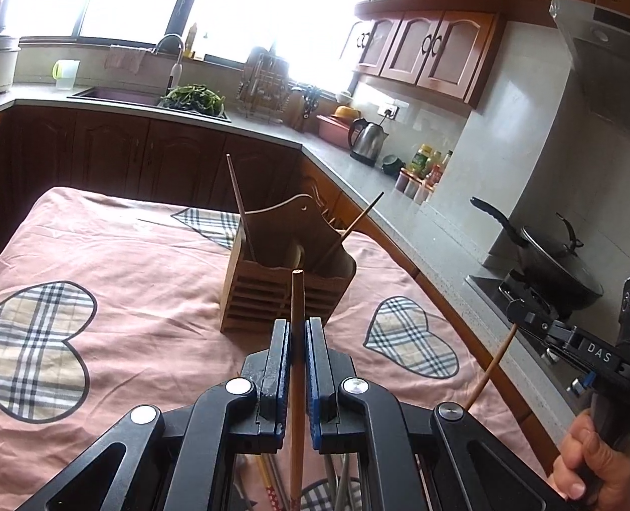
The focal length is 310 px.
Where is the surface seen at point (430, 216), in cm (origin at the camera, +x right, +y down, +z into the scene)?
(43.9, -14.6, 111.4)

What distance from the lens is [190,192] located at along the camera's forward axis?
1.36 meters

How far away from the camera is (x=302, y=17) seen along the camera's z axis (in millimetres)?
1652

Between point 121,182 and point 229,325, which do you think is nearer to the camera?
point 229,325

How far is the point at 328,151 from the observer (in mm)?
1504

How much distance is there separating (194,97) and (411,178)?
3.649 ft

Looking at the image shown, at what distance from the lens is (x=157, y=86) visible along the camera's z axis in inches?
55.56

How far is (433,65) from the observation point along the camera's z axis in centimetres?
105.4

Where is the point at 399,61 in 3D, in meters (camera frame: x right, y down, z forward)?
(0.425, -0.933, 1.251)

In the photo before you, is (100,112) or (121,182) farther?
(121,182)

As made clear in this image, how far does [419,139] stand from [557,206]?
85.3 cm

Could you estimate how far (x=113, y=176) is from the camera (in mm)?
1159

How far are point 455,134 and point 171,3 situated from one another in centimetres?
184.5

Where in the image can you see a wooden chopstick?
(296, 370)

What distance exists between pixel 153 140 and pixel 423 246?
3.786ft

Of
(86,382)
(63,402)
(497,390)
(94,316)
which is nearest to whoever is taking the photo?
(63,402)

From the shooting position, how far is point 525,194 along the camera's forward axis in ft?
2.61

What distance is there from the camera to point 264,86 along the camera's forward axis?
1524mm
